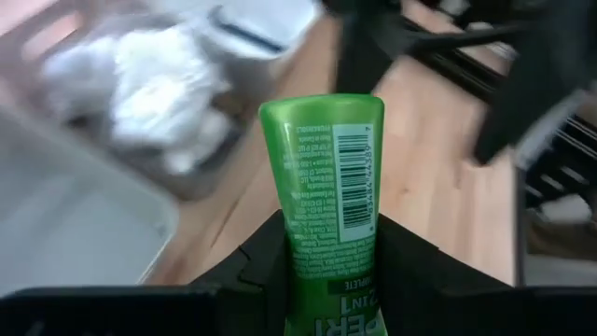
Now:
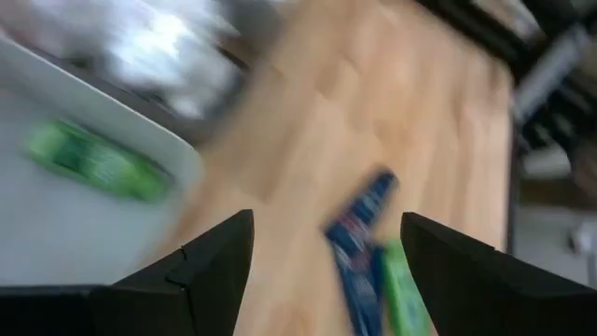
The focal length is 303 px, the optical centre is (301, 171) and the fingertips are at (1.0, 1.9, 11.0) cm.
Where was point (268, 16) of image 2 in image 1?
[259, 78]
